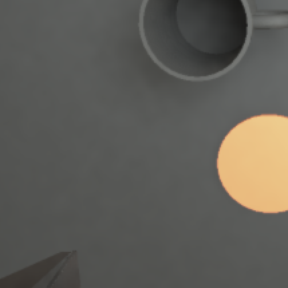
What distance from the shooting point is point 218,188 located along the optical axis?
422mm

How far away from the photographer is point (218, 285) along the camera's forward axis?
46.3 cm

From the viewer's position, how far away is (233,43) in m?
0.362

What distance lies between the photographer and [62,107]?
0.439 meters
